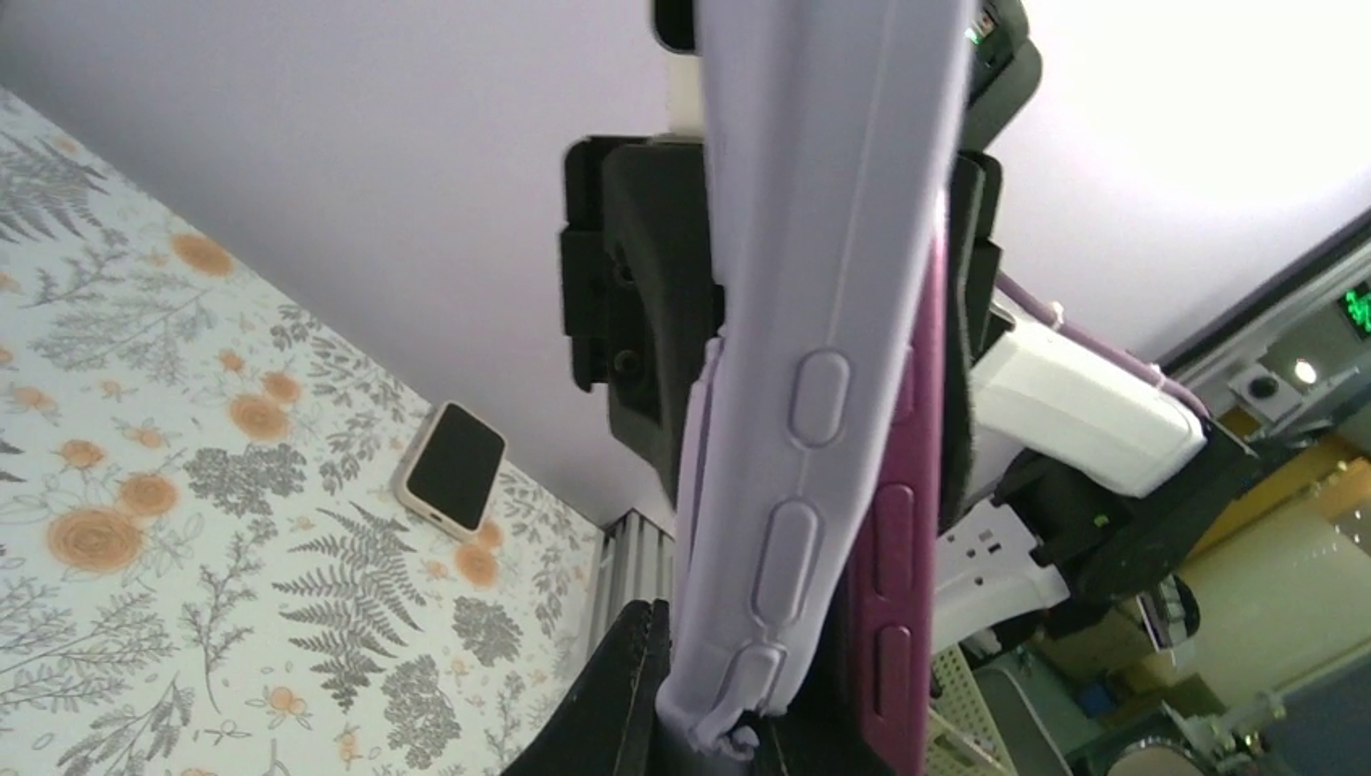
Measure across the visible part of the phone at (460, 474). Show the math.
True span ≈ 7.9 cm
Endpoints: (412, 446), (492, 492)
Span in the image = √((492 - 412)² + (492 - 446)²) = 92 px
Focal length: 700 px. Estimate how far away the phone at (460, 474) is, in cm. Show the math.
Depth = focal length × true span / span in the image = 700 × 7.9 / 92 = 60.1 cm
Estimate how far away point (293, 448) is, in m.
0.507
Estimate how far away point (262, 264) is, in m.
0.638
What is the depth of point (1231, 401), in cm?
73.1
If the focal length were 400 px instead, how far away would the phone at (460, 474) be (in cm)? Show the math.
Depth = focal length × true span / span in the image = 400 × 7.9 / 92 = 34.3 cm
